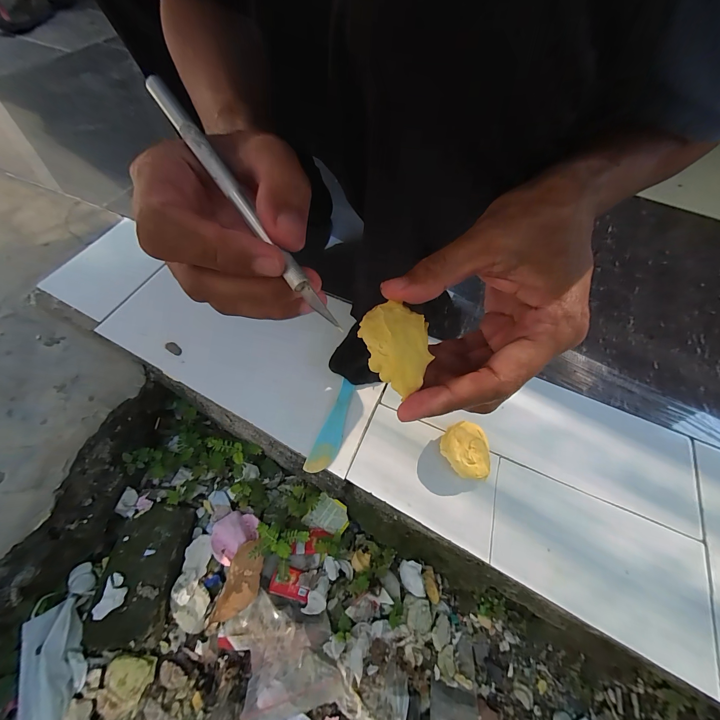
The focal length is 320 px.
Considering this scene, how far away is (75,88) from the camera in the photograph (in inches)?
30.74

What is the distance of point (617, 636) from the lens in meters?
0.316

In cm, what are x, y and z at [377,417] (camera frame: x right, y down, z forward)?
(2.2, 7.4, 41.8)

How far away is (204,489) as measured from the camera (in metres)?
0.482

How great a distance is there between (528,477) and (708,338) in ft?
1.409

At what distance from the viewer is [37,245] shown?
521 mm

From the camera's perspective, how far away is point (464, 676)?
42.6 cm

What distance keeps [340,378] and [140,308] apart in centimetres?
31.1

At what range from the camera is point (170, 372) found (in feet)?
1.391

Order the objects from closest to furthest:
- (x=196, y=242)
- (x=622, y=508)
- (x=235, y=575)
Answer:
(x=196, y=242), (x=622, y=508), (x=235, y=575)

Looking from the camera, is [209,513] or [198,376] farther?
[209,513]

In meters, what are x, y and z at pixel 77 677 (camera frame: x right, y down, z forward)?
(-0.330, 0.371, 0.379)

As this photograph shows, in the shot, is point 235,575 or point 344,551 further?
point 344,551

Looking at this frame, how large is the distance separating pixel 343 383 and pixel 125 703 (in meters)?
0.446

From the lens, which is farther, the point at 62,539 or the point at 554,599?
the point at 62,539

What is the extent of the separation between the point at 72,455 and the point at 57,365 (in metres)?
0.134

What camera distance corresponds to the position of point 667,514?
1.255 ft

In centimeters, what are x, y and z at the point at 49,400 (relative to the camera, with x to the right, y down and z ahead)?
(-38.8, 5.1, 40.5)

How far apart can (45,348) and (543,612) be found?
28.99 inches

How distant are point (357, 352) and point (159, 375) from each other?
272 mm

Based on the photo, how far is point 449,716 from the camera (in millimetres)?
406

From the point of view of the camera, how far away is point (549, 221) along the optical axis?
15.4cm

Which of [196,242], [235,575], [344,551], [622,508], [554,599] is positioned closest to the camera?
[196,242]
